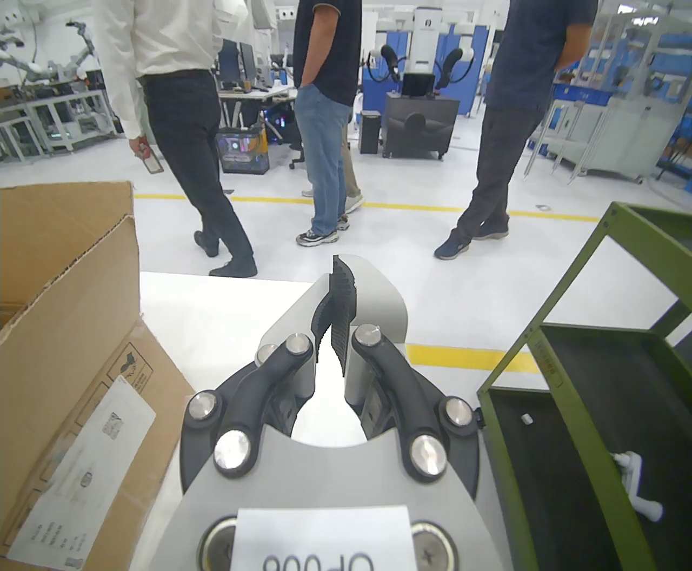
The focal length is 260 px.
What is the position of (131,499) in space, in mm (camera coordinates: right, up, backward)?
(-182, -199, -220)

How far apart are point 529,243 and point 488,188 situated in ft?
2.410

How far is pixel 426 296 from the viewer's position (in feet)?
4.501

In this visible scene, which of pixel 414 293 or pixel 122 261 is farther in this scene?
pixel 414 293

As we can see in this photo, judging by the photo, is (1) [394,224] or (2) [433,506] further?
(1) [394,224]

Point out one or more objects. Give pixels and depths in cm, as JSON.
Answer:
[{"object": "green cart", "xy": [595, 335], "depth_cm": 60.8}]

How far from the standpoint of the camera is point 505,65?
104.1cm

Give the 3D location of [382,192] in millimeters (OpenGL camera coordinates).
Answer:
(452, 811, -2406)

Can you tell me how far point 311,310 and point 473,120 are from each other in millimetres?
6321

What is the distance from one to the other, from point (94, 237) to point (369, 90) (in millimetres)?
4198

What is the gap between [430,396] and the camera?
7.7 cm

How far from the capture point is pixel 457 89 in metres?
4.145

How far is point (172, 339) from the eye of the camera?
0.412m

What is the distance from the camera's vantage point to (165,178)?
265.2 cm

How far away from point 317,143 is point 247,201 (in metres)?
1.119

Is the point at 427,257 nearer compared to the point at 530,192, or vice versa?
the point at 427,257

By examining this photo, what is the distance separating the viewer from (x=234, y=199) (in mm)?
2273

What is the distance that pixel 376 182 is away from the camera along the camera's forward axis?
2584 mm
